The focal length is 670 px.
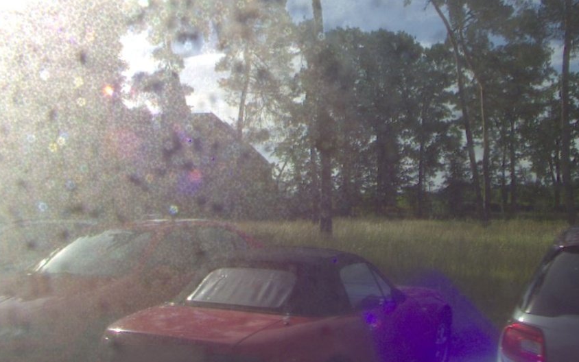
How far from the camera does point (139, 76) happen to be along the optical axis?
627 inches

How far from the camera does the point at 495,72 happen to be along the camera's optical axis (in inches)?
1972

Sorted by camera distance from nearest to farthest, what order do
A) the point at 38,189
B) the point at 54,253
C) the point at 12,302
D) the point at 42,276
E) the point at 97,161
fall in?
1. the point at 12,302
2. the point at 42,276
3. the point at 54,253
4. the point at 97,161
5. the point at 38,189

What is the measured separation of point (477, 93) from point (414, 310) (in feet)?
175

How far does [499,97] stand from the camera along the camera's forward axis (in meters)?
55.4

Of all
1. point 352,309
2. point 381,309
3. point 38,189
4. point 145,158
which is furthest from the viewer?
point 38,189

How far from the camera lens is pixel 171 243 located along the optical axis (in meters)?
7.22

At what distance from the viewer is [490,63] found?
50.6 m

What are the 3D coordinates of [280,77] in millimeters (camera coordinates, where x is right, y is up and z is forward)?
(-908, 8959, 60984)

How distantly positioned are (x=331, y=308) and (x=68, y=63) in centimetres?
1144

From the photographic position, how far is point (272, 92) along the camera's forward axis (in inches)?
2256

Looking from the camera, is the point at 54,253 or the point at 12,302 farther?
the point at 54,253

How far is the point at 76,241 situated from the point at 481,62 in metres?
51.1

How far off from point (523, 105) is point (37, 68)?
162ft

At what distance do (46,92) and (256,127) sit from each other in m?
45.9

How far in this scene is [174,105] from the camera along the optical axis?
16524mm

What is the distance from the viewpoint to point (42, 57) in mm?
14503

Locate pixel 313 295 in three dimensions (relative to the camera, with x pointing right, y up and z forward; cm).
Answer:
(16, -76, 464)

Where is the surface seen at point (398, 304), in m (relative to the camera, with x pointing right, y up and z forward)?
(0.85, -0.93, 5.26)

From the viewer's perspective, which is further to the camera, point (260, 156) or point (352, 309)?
point (260, 156)

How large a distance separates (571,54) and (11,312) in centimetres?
3893

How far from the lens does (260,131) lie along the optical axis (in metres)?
61.5

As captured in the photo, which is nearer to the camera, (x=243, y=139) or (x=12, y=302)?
(x=12, y=302)
